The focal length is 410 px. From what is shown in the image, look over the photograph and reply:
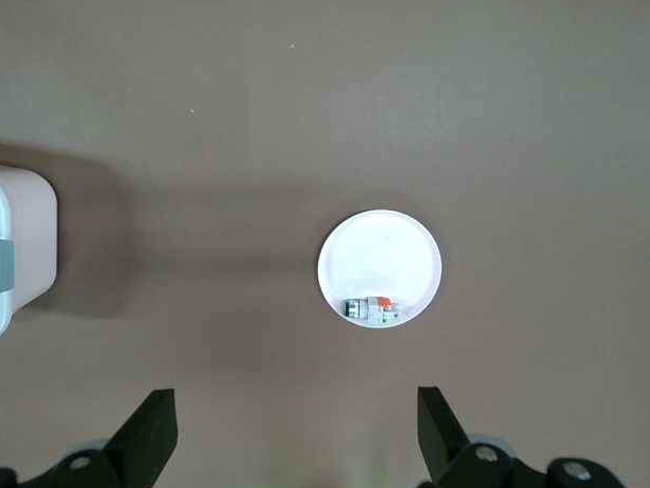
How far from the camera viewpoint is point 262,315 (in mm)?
656

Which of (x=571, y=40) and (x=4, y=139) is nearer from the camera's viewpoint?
(x=571, y=40)

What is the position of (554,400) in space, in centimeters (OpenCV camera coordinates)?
(38.2, 26.0, 67.9)

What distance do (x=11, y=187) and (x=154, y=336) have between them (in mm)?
297

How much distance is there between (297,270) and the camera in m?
0.637

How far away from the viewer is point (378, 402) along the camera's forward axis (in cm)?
68.7

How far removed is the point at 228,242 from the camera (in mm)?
630

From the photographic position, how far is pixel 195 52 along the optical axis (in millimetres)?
568

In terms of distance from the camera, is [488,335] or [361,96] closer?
[361,96]

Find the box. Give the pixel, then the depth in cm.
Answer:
[13, 255], 49.6 cm

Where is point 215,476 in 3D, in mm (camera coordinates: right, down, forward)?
(-197, 419, 731)

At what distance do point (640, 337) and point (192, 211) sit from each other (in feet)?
2.399

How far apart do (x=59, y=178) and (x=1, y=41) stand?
0.639ft

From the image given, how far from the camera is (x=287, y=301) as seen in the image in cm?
64.9

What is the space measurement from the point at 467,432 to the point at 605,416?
231 mm

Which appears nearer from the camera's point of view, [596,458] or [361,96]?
[361,96]

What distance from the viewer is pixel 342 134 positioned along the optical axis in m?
0.589

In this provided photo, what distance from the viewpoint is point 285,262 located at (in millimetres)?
635
